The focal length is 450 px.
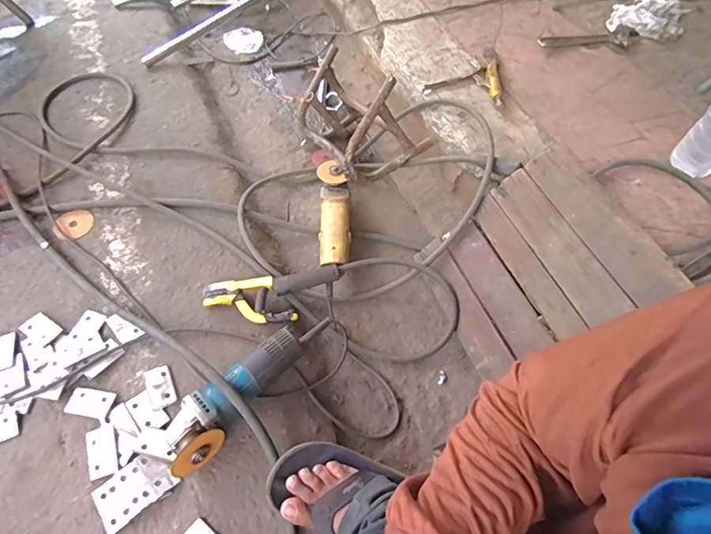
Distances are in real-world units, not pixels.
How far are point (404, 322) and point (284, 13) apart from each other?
3.705ft

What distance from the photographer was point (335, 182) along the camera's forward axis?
3.132 ft

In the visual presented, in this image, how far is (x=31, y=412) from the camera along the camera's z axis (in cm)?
70.4

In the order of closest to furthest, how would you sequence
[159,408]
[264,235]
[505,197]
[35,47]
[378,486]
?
1. [378,486]
2. [159,408]
3. [505,197]
4. [264,235]
5. [35,47]

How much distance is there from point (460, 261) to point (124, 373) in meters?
0.627

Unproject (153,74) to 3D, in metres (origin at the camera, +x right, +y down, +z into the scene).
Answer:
(-0.533, -0.508, 1.177)

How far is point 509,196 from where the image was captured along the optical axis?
2.679 ft

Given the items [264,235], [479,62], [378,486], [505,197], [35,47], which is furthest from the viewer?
[35,47]

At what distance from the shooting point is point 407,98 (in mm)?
1061

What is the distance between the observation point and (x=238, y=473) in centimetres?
67.7

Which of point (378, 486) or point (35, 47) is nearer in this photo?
point (378, 486)

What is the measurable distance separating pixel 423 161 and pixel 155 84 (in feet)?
2.407

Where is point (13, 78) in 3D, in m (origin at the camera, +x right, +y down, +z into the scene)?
(-0.895, -0.494, 1.168)

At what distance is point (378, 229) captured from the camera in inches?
40.35

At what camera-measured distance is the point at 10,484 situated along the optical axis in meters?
0.648

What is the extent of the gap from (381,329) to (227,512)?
402 millimetres

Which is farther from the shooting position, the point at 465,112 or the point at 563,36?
the point at 563,36

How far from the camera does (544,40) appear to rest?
112.8cm

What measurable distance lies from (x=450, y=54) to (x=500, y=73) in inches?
5.60

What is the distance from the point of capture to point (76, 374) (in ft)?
2.396

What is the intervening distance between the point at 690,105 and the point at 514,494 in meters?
1.068

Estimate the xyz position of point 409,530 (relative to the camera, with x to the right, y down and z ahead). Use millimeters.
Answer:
(36, 177, 300)

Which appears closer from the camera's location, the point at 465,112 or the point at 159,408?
the point at 159,408
